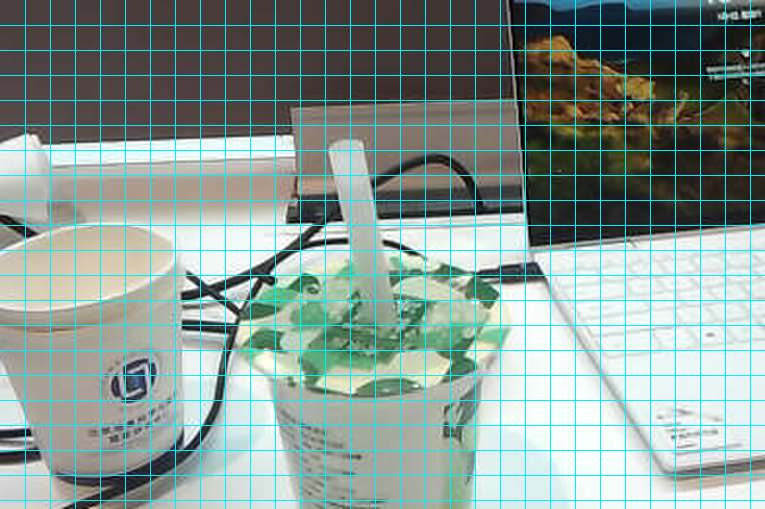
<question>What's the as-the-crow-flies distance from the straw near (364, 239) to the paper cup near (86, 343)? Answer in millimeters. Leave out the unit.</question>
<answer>116</answer>
